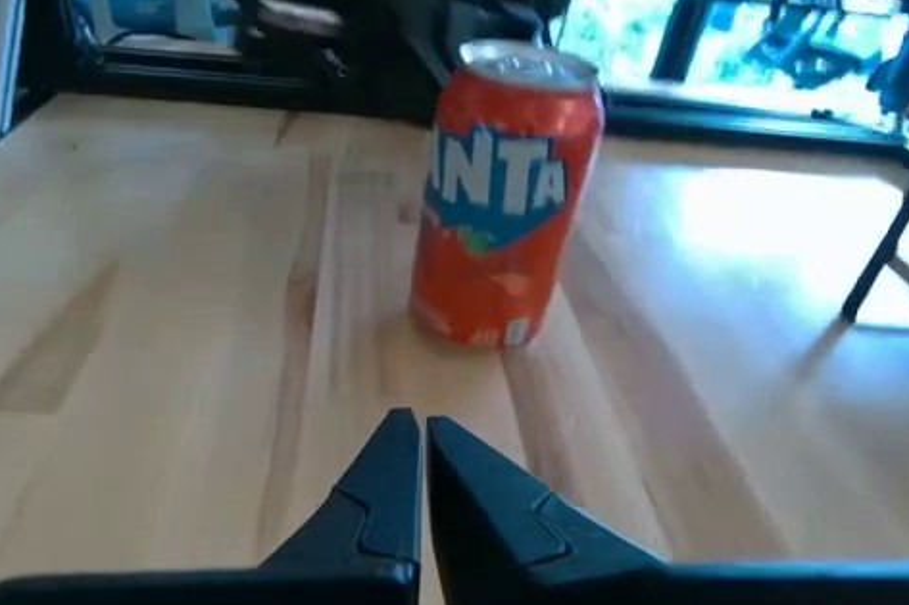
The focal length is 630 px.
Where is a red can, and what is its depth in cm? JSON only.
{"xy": [521, 108], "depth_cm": 22.3}
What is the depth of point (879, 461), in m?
0.26
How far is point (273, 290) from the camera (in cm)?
31.4
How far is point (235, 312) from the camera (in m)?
0.30
